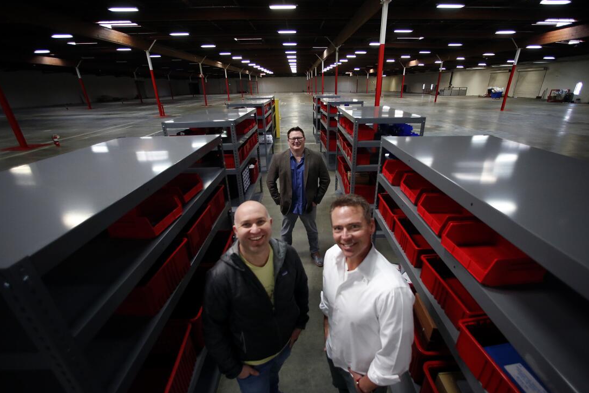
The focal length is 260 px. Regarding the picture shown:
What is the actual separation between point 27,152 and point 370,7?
507 inches

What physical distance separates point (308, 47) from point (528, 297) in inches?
857

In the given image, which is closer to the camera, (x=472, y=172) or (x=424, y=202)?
(x=472, y=172)

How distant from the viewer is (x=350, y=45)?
18.0 meters

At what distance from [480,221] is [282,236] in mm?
2609

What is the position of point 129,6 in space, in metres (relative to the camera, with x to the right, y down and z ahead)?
(-5.95, -6.89, 9.71)

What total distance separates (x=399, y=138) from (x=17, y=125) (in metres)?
12.9

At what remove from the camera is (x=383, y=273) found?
1371mm

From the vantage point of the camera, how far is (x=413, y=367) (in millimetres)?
2061

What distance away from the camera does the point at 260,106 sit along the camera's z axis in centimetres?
832

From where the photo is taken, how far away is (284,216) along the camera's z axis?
394 centimetres

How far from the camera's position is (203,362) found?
2334 millimetres

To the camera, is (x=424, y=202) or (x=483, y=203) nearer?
(x=483, y=203)

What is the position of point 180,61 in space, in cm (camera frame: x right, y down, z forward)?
(-1095, -1303, 2576)

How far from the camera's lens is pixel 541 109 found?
1839cm

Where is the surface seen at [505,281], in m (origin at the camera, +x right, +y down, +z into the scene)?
(1.09, 0.44, 1.29)

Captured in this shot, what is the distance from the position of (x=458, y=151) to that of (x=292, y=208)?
222 cm

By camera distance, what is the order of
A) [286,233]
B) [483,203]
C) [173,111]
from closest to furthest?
[483,203]
[286,233]
[173,111]

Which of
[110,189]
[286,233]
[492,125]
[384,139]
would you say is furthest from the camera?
[492,125]

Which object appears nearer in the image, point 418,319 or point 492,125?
point 418,319

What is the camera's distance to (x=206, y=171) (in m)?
3.29

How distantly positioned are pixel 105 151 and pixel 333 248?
217 centimetres

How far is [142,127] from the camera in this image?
13.4m
